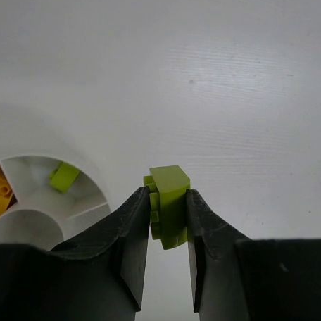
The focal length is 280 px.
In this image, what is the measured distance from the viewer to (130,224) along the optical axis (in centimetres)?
9.5

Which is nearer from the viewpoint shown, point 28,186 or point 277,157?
point 28,186

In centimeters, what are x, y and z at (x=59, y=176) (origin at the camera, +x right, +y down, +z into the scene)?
(-10.5, 1.7, 29.4)

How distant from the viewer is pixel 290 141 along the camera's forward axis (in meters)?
0.41

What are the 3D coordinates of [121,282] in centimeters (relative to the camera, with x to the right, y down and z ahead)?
(-1.1, 3.5, 8.0)

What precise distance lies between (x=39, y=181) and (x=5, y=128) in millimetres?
88

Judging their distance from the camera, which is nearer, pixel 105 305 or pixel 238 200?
pixel 105 305

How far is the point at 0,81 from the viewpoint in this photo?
0.33 meters

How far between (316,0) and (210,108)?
0.736ft

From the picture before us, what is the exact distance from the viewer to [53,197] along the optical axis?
0.28 m

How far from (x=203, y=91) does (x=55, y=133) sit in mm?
197

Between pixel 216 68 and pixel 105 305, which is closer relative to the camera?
pixel 105 305

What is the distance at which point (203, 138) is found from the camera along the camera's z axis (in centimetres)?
38.0

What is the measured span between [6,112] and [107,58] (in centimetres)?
13.6

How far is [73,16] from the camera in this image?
0.33 m

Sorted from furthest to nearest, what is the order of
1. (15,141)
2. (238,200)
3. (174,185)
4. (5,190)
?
(238,200)
(15,141)
(5,190)
(174,185)

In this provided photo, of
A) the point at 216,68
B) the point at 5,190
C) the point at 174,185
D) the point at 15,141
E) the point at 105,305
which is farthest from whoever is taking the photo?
the point at 216,68

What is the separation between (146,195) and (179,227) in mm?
27

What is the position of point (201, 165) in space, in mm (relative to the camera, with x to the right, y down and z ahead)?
(57, 6, 384)

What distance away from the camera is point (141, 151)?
0.37 m

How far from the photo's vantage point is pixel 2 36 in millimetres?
323

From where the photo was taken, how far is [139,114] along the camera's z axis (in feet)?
1.18

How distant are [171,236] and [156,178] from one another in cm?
3.4
